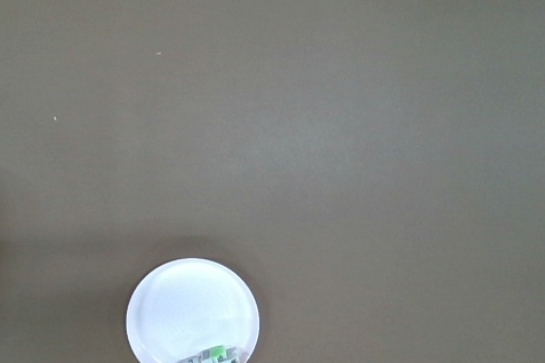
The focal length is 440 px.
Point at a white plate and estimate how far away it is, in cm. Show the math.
Position in the image: (192, 307)
Edge pixels: (127, 323), (258, 323)
Span in the image = 258 - 127 = 131 px
Physical span ≈ 18.4 cm
Depth = focal length · physical span / span in the image = 440 · 18.4 / 131 = 61.8 cm
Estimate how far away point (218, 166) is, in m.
0.609
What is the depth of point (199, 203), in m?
0.614
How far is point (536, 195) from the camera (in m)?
0.609
